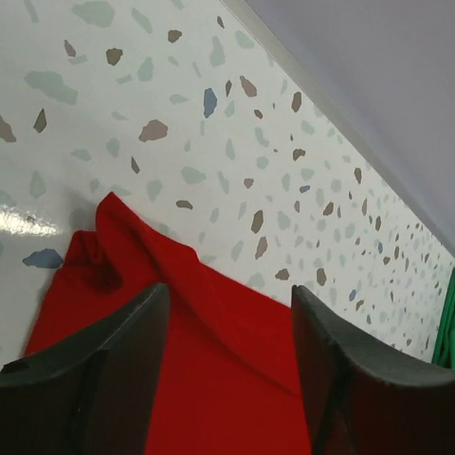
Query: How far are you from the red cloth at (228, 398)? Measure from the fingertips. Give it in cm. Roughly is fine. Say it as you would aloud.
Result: nineteen centimetres
